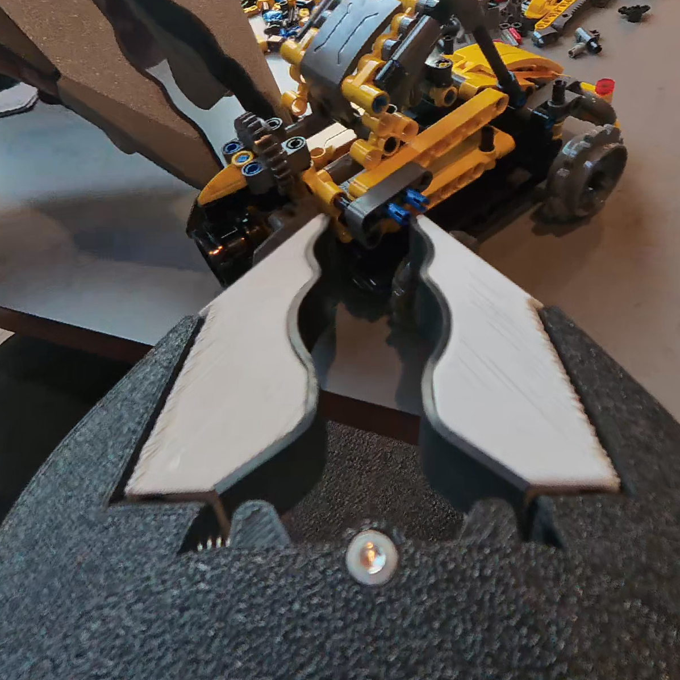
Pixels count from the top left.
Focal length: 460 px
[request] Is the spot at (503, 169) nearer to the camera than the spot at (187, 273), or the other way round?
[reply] the spot at (503, 169)
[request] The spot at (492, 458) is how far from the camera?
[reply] 69 millimeters
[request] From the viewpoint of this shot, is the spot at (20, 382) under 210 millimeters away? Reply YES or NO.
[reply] NO
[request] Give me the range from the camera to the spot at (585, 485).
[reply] 65 millimeters
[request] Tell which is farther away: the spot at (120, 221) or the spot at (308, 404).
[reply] the spot at (120, 221)
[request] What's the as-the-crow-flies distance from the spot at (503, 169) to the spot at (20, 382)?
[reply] 343 millimeters
